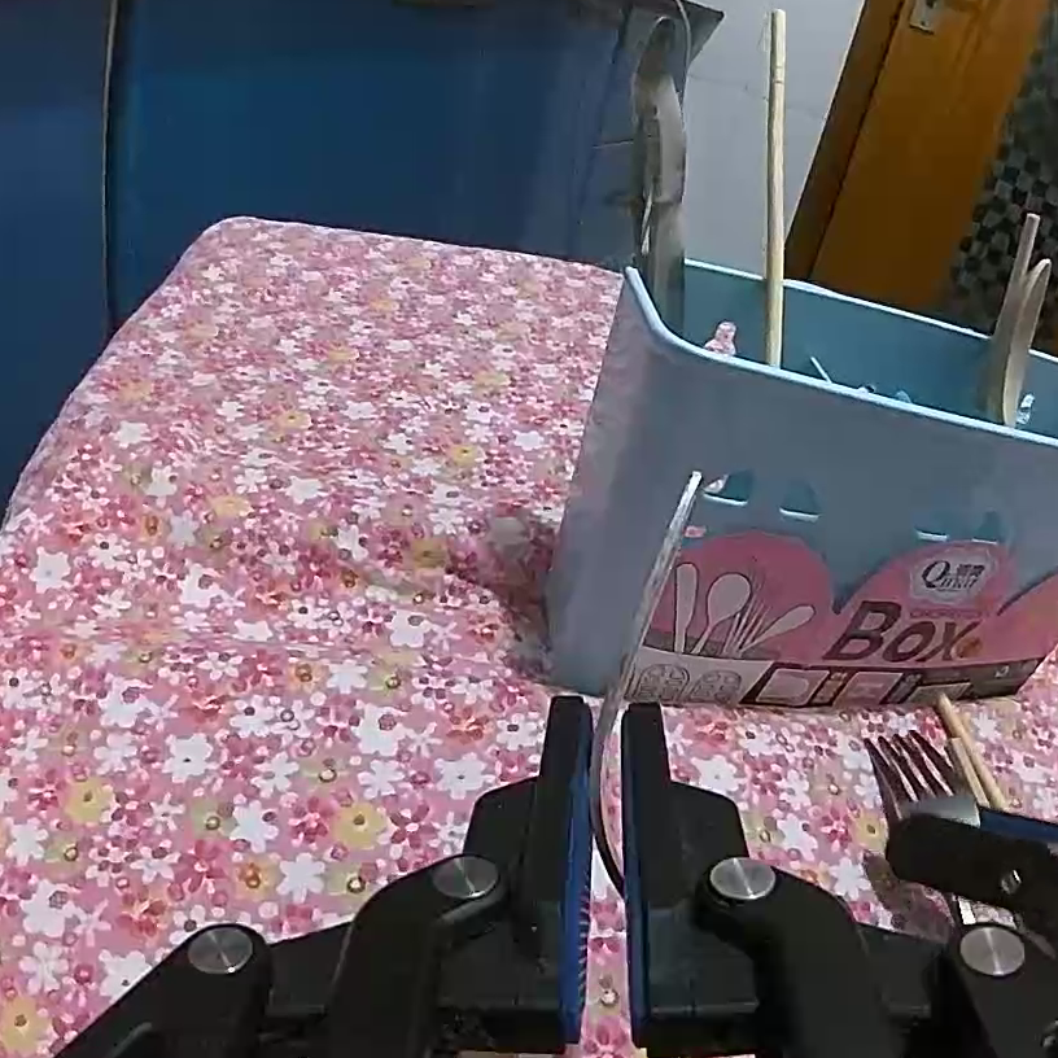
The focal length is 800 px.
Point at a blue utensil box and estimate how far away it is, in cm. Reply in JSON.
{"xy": [882, 542], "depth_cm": 20.1}
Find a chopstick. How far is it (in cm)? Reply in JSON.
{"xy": [774, 116], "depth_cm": 21.2}
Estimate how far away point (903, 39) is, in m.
1.112
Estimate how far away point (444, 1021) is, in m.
0.064
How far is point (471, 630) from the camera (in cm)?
23.7
